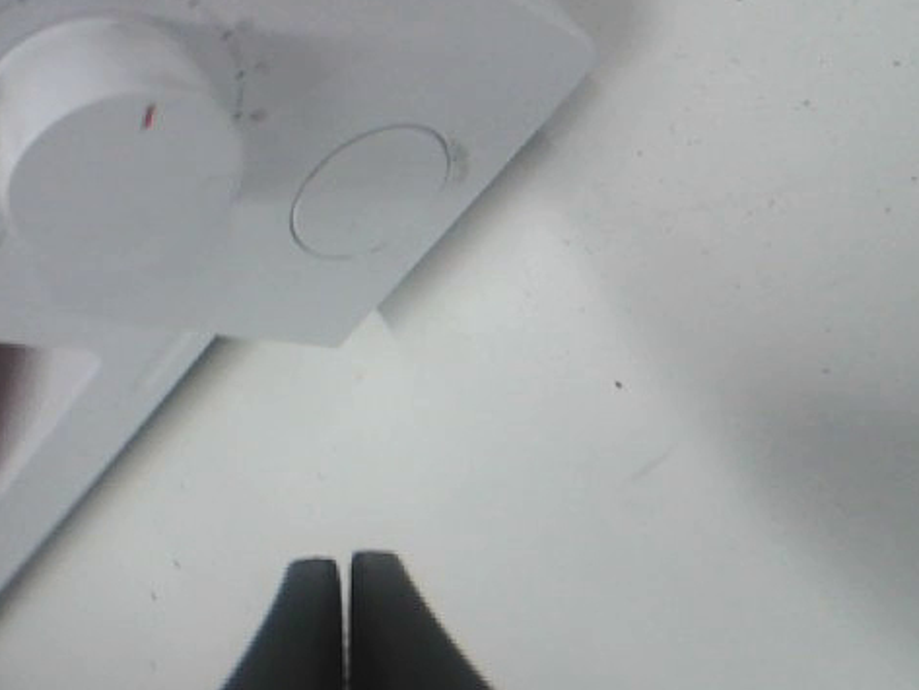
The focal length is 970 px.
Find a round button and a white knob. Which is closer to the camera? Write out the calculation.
Round button: pixel (368, 193), depth ≈ 18.1 cm
White knob: pixel (109, 137), depth ≈ 13.0 cm
Compare the depths: 13.0 < 18.1
Closer: white knob
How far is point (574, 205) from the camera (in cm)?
20.9
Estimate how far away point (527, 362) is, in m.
0.212
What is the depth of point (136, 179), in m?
0.137
